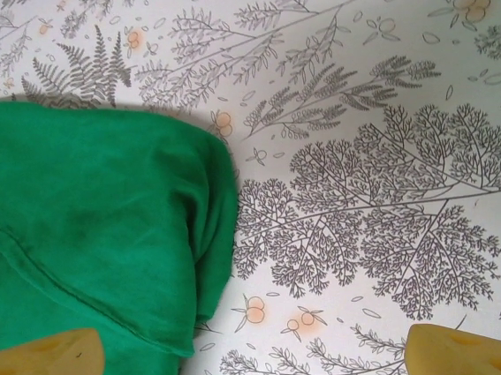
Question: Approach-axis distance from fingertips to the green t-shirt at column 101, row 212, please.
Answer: 12.0 cm

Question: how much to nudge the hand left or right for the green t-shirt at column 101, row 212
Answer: 9.0 cm left

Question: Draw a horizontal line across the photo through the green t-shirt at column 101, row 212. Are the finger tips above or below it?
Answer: below

